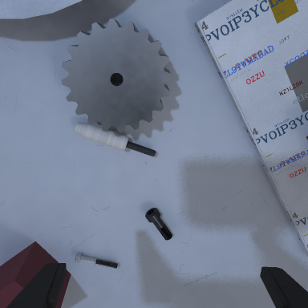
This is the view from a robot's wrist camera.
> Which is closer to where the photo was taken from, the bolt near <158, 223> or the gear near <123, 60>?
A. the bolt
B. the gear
B
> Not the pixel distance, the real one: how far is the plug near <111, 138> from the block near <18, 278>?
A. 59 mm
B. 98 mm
B
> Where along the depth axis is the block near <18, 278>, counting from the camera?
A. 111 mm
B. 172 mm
B
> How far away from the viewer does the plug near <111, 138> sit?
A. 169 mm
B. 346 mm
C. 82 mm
A
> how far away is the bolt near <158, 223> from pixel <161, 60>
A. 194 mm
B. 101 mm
B
